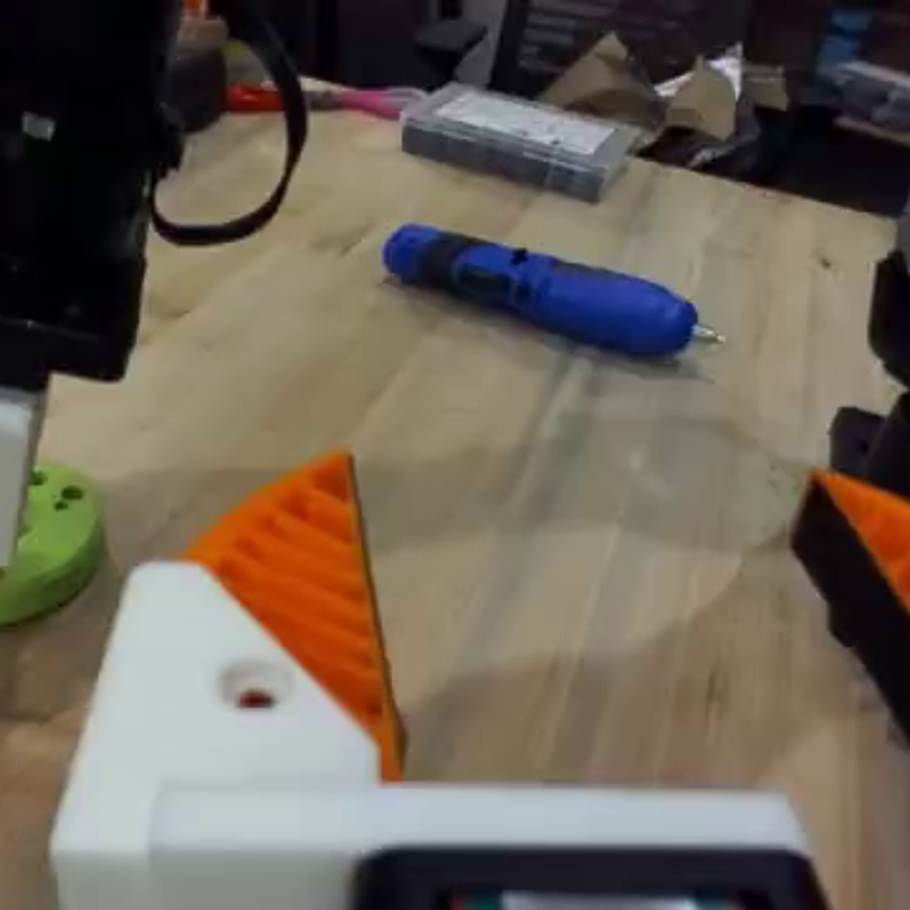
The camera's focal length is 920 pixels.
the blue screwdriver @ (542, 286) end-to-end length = 207mm
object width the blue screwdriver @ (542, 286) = 45mm
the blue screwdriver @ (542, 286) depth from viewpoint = 570mm
